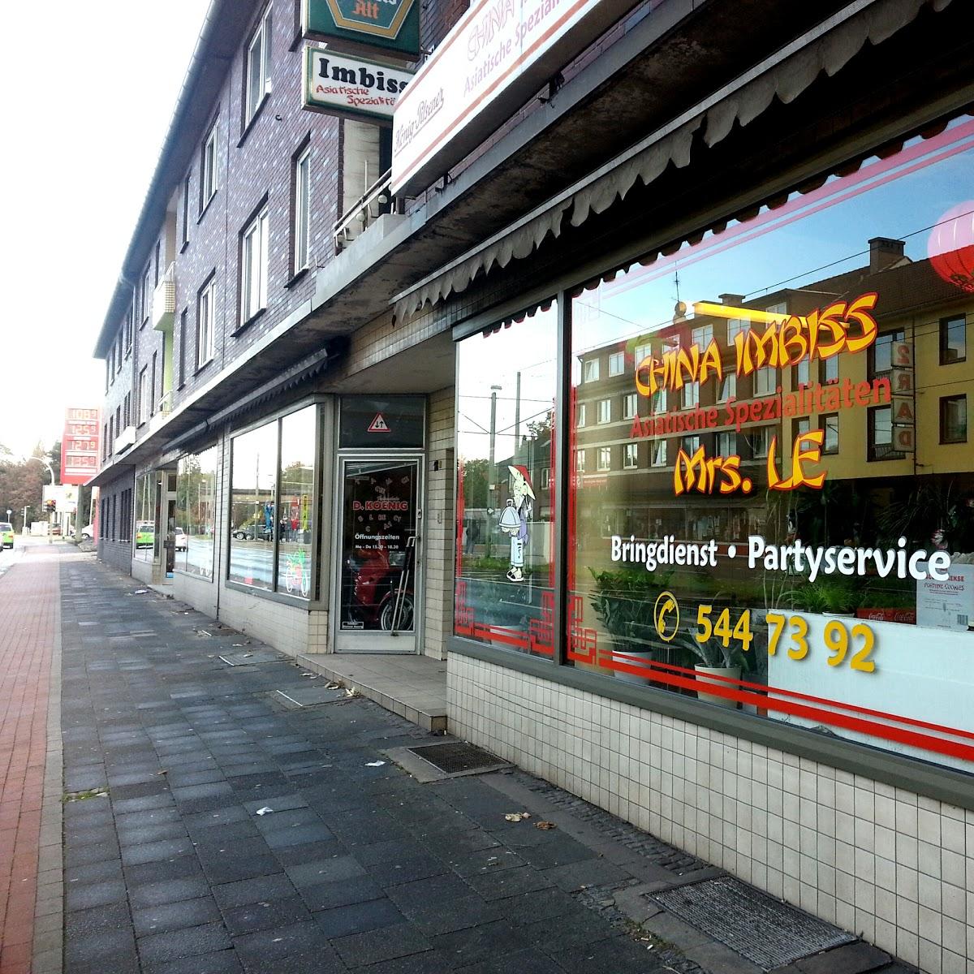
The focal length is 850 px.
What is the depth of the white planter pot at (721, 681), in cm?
436.7
